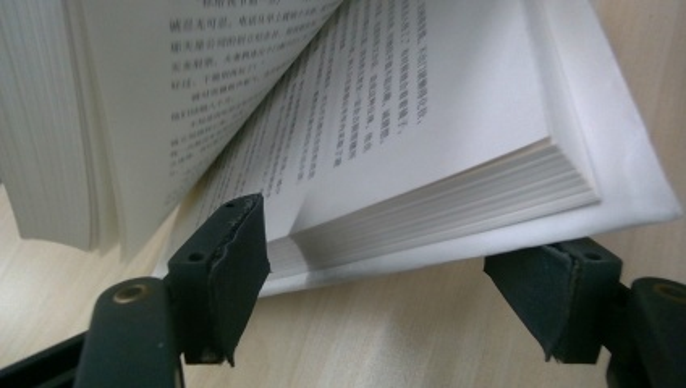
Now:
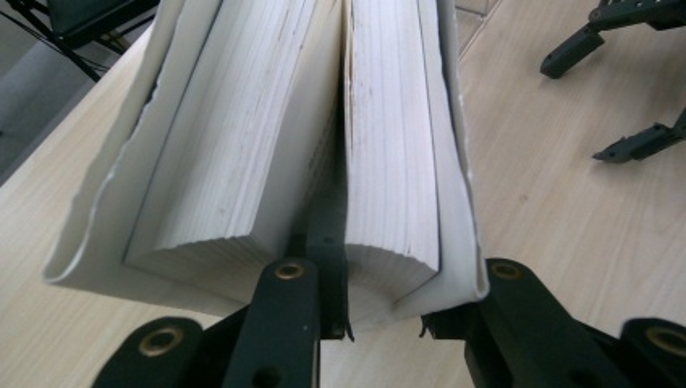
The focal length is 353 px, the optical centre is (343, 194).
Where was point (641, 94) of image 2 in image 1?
out of view
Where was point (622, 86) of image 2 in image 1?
out of view
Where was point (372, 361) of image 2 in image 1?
[376, 348]
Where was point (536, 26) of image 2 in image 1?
out of view
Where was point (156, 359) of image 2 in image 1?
on the gripper
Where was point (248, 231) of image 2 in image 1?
moved
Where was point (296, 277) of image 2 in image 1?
on the gripper
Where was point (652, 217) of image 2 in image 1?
out of view
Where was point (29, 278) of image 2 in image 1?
out of view
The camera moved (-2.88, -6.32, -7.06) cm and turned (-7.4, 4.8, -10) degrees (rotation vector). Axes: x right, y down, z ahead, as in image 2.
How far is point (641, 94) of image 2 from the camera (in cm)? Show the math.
Match in image 1: out of view, so can't triangulate
Estimated depth ≈ 26.0 cm
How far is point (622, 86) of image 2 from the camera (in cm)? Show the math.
Match in image 1: out of view, so can't triangulate
Estimated depth ≈ 26.6 cm
